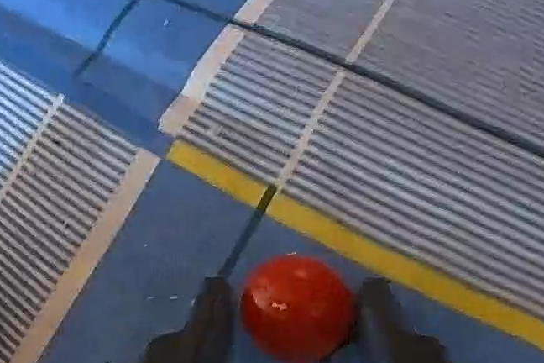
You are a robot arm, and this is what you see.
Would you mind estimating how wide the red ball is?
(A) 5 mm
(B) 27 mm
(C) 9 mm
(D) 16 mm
B

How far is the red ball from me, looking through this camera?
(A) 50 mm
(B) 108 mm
B

